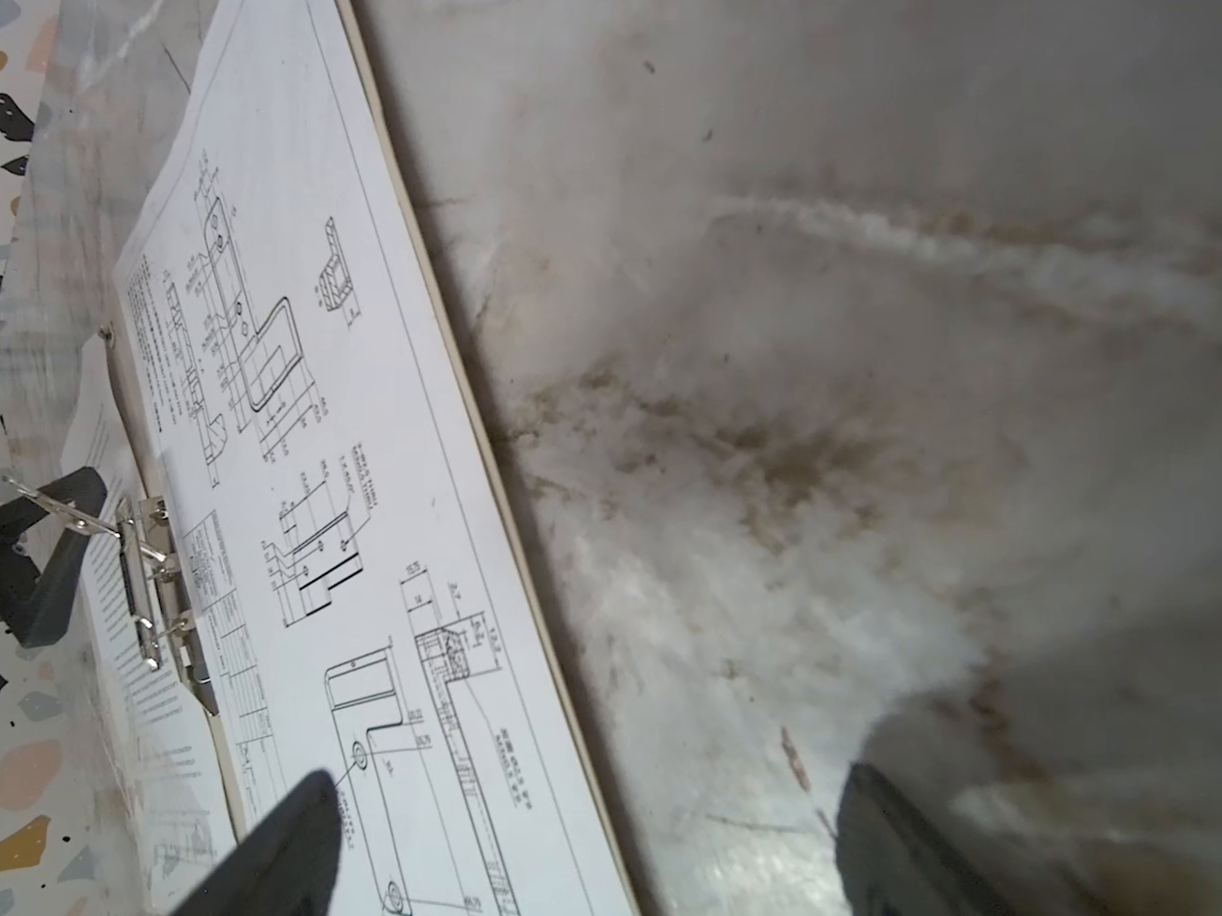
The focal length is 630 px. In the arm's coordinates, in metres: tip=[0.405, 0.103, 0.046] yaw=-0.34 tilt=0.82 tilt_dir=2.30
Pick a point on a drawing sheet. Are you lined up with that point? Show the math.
Drawing sheet: at (375, 651)
Where the gripper would land, going straight down: (685, 726)
Offset right in the picture ≈ -0.106 m
Offset up in the picture ≈ -0.016 m (measured in the arm's xy plane; from this camera angle, the point appears above the landing spot)
Picture right, in the arm's axes = (cos(yaw), sin(yaw)) = (cos(-0.34), sin(-0.34)) = (0.943, -0.333)
Picture up, in the arm's axes = (-sin(yaw), cos(yaw)) = (0.333, 0.943)
Move = offset right × picture right + offset up × picture up = -0.106 × (0.943, -0.333) + (-0.016) × (0.333, 0.943) = (-0.105, 0.020) m
Goal = tip + move = (0.405, 0.103) + (-0.105, 0.020) = (0.300, 0.123) m
Length of the move = √((-0.105)² + 0.020²) = 0.107 m
Lined up (within 0.02 m)? 0.107 ≥ 0.02, so no
